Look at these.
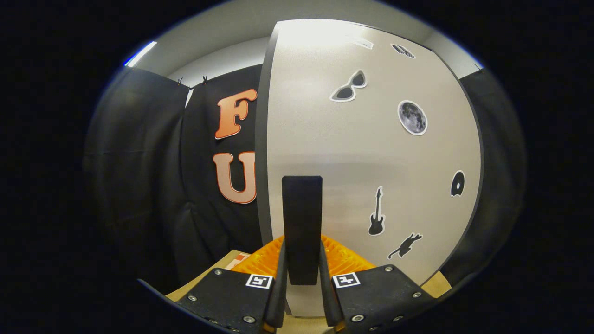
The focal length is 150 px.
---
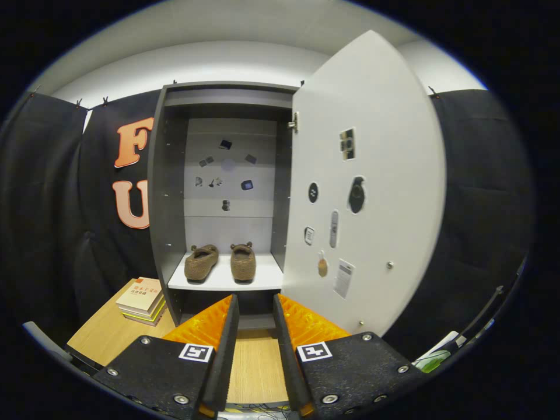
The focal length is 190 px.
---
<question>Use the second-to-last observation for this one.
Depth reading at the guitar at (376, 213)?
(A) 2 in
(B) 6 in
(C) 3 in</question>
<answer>(B) 6 in</answer>
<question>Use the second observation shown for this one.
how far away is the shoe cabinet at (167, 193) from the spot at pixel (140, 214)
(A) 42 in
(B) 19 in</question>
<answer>(B) 19 in</answer>
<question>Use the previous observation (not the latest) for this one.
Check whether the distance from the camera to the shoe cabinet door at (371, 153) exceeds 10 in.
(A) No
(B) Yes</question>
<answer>(A) No</answer>
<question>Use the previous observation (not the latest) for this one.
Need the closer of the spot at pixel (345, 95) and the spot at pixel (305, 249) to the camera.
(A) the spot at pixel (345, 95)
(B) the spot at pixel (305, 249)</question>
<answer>(B) the spot at pixel (305, 249)</answer>
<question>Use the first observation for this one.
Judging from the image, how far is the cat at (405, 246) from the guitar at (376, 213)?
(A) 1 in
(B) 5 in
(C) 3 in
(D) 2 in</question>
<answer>(C) 3 in</answer>
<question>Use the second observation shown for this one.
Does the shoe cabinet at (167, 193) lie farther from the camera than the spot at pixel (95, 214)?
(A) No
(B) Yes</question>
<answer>(A) No</answer>
